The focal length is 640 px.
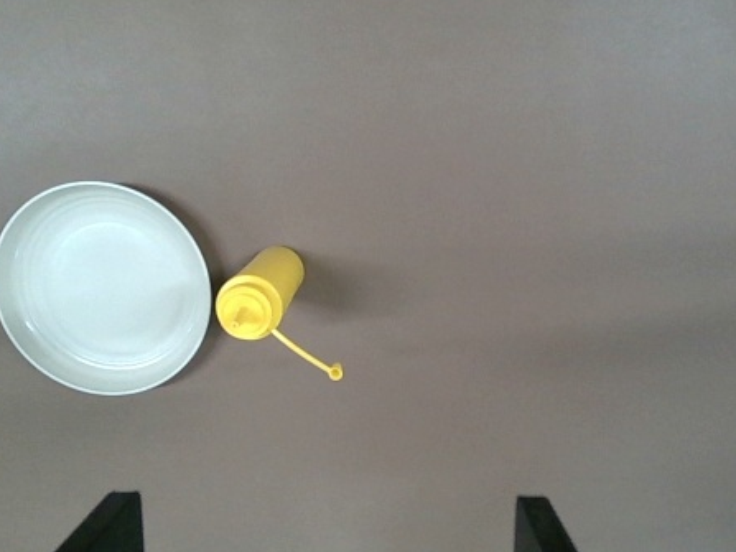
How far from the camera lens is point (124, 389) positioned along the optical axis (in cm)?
59.7

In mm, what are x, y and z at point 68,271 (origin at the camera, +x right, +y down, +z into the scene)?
(-277, -5, 590)

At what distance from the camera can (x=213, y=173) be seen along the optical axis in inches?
22.51

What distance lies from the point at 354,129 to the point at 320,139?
3.2 cm

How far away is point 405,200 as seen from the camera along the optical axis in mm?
572

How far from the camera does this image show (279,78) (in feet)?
1.811

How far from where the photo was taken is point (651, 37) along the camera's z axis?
0.536 meters

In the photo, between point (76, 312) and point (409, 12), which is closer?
point (409, 12)

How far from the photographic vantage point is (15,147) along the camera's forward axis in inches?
22.51

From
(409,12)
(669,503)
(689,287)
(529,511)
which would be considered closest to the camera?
(529,511)

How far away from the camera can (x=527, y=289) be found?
1.924ft

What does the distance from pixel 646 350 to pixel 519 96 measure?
10.45 inches

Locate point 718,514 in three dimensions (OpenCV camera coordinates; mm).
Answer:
(354, 241, 632)

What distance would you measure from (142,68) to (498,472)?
19.73 inches

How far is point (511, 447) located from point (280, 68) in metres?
0.415

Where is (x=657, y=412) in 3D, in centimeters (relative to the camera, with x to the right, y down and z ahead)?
(28.1, 13.2, 61.0)

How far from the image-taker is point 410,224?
1.891 ft

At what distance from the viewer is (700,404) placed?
0.607 meters

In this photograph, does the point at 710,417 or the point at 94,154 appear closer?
the point at 94,154

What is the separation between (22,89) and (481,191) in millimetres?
415

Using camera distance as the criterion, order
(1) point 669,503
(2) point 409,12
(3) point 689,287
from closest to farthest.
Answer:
1. (2) point 409,12
2. (3) point 689,287
3. (1) point 669,503

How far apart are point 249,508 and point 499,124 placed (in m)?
0.445
